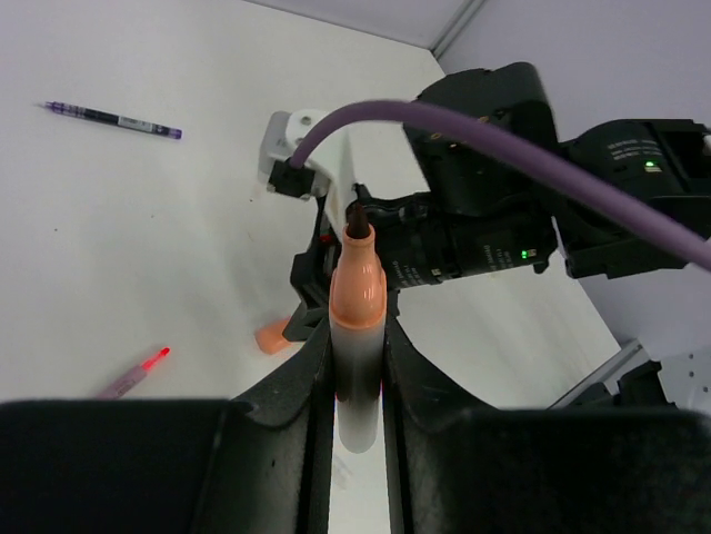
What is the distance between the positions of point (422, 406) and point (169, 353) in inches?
12.53

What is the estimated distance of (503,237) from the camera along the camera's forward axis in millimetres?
248

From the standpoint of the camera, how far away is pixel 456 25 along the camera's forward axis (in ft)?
3.040

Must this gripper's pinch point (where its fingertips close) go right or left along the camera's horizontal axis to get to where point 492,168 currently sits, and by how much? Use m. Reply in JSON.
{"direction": "right", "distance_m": 0.066}

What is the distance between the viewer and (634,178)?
0.711 ft

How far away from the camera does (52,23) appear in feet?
1.438

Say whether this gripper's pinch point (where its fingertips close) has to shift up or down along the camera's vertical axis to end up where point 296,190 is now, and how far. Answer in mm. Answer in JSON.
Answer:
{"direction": "up", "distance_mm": 61}

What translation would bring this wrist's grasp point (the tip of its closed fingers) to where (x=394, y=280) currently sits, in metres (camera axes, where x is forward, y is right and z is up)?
(0.134, 0.023, 0.011)

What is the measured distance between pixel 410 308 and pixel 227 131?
0.292 meters

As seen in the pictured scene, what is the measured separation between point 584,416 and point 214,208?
17.26 inches

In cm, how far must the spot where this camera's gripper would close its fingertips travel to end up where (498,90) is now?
12.8

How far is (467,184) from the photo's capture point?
0.710ft

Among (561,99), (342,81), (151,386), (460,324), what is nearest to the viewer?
(151,386)

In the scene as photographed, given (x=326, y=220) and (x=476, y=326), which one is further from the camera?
(x=476, y=326)

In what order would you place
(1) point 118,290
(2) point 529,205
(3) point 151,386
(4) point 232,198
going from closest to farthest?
(2) point 529,205
(3) point 151,386
(1) point 118,290
(4) point 232,198

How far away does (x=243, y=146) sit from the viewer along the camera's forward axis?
1.630 ft

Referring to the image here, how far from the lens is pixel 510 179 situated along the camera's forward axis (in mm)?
219

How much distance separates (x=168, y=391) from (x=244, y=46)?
475 mm

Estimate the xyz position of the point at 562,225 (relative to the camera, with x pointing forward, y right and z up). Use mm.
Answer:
(229, 106, 23)

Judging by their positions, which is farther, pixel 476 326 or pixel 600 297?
pixel 600 297

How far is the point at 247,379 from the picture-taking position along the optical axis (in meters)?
0.367

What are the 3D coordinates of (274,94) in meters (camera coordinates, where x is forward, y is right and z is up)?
(0.573, -0.115, 0.231)

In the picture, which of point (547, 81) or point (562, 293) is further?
point (547, 81)

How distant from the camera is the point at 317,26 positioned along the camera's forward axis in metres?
0.723

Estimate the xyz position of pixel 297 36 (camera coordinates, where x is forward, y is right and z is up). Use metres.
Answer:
(0.674, -0.100, 0.363)

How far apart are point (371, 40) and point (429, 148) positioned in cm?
70.5
